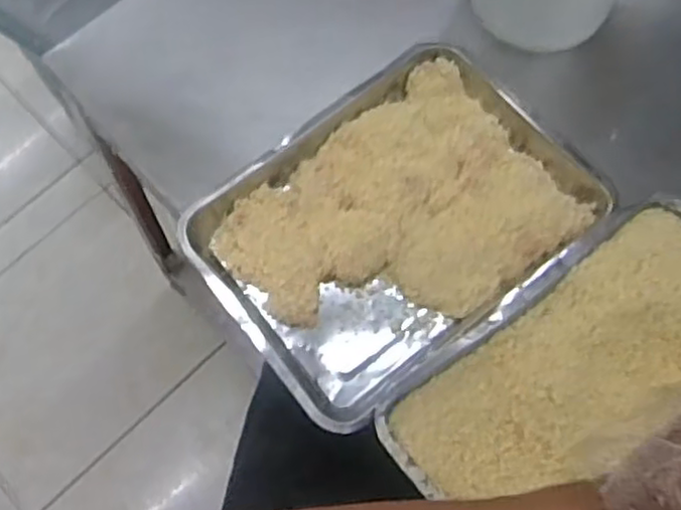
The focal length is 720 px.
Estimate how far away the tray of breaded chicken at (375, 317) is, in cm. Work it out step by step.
Opposite edges: (249, 343), (545, 127)
Physical span ≈ 38.7 cm
Apparent span = sqrt((545 - 249)^2 + (343 - 127)^2) = 366 px
Distance = focal length * physical span / apparent span = 720 * 38.7 / 366 = 76.1 cm
